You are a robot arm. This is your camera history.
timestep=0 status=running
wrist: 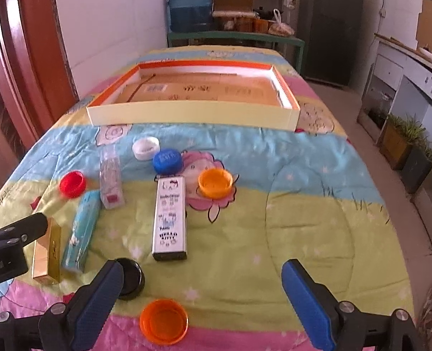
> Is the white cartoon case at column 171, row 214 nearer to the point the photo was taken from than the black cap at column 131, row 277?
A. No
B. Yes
A.
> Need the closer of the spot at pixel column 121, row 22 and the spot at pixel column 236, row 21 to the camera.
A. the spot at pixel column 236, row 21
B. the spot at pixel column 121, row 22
B.
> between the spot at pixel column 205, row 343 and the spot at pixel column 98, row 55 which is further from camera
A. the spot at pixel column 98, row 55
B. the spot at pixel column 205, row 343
A.
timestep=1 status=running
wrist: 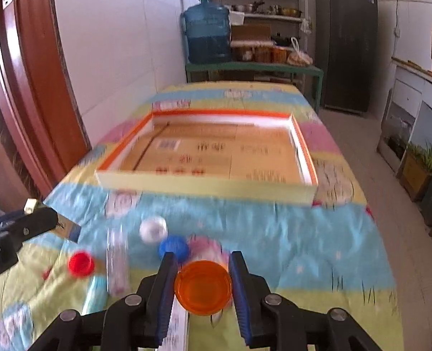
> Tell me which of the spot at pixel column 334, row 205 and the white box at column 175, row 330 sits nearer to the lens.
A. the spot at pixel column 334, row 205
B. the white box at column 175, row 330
B.
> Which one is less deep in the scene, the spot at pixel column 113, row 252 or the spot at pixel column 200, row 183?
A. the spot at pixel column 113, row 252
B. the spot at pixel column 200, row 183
A.
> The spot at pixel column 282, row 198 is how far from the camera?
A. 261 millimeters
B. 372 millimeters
A.
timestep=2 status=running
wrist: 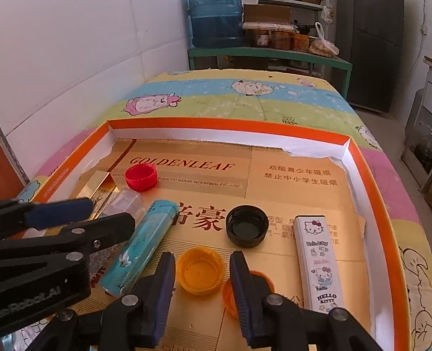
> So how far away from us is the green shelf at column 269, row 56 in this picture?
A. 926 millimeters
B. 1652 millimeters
A.
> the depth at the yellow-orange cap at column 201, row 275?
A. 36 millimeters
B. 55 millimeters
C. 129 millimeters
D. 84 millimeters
C.
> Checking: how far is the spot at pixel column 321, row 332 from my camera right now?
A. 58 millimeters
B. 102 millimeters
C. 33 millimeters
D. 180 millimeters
A.
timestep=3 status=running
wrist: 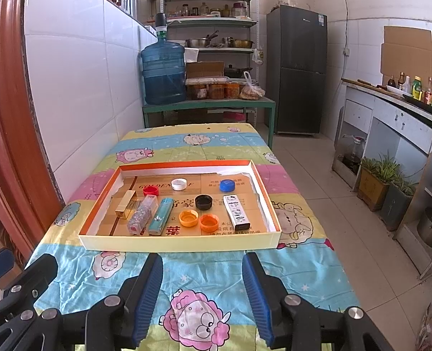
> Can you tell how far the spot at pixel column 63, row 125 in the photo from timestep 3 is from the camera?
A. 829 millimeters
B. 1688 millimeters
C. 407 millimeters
C.
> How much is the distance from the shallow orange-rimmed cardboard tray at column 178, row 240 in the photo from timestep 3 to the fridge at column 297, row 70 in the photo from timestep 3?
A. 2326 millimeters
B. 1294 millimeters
A.
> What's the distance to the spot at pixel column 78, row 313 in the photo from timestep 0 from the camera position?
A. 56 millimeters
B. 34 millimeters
A.
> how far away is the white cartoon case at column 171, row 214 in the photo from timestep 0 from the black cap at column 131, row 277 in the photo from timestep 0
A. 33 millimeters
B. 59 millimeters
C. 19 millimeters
B.
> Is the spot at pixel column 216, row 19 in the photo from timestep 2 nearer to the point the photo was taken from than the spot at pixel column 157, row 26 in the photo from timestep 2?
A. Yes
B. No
B.
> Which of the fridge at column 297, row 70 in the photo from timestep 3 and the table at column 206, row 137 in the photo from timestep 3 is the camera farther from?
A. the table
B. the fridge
B.
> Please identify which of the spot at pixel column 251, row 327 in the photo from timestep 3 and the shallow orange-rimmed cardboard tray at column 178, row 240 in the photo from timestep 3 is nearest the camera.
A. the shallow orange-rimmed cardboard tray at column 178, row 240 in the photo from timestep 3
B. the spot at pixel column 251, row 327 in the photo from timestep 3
B.
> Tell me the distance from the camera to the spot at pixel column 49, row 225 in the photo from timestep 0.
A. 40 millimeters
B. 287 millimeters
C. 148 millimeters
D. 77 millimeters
C.
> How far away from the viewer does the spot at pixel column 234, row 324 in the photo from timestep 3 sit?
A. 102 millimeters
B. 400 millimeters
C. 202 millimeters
C.
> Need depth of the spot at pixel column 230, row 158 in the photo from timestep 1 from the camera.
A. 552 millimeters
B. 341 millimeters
B.
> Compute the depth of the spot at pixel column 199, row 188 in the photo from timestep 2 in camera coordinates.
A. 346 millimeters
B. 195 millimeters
B.
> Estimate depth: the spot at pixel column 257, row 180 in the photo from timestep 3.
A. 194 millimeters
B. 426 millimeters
B.
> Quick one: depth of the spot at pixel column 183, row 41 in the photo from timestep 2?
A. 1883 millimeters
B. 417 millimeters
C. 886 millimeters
C.
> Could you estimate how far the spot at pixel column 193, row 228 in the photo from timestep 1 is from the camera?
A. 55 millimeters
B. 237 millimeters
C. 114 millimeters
B.
